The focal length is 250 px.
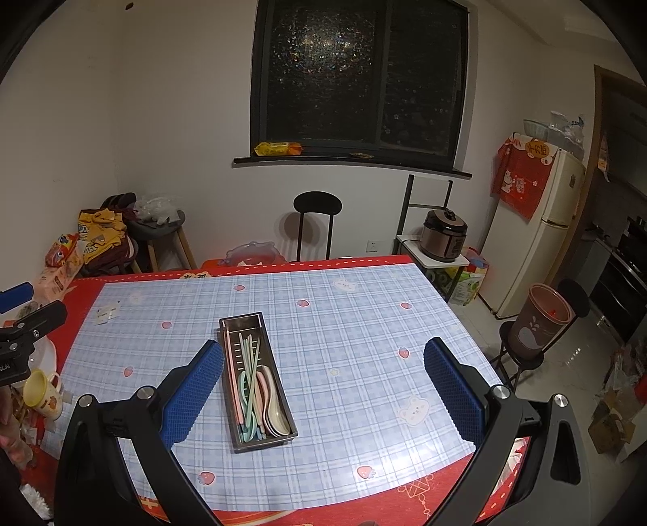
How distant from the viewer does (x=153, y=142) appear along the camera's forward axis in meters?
0.98

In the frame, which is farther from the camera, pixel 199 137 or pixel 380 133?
pixel 380 133

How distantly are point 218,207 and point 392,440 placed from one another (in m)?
1.34

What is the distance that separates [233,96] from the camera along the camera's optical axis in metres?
0.98

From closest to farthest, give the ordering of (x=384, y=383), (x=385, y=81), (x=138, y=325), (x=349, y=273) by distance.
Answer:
(x=384, y=383), (x=138, y=325), (x=349, y=273), (x=385, y=81)

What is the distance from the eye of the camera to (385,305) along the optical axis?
0.63m

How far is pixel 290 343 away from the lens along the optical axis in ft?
1.69

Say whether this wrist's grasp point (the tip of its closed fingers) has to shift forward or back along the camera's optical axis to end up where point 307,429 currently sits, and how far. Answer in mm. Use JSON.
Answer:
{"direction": "forward", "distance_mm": 230}

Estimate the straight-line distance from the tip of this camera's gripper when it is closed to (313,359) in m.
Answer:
0.38

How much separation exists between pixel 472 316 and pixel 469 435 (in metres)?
1.92

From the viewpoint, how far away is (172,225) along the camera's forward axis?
3.448 feet

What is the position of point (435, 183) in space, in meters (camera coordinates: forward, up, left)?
(1.483, 0.575, -0.762)

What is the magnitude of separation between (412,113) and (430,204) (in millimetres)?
637

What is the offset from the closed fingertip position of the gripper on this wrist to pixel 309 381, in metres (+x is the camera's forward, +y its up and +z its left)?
(0.310, -0.177, 0.025)

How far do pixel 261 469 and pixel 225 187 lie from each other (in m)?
1.29

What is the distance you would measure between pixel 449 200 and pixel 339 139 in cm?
89.2

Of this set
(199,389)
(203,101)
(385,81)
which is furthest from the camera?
(385,81)

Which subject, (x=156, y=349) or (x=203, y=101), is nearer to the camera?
(x=156, y=349)

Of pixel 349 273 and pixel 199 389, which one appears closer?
pixel 199 389

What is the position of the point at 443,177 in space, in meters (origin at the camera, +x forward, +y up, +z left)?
(1.468, 0.622, -0.821)

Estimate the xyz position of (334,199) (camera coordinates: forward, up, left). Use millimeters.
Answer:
(1205, 347, -59)

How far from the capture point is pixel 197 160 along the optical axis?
43.96 inches

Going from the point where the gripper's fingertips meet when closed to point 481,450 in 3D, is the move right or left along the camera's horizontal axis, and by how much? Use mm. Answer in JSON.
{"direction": "right", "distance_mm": 40}

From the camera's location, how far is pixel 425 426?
35.9cm

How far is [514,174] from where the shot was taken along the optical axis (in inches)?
50.27

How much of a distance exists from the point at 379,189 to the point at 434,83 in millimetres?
878

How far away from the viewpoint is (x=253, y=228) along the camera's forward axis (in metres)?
1.41
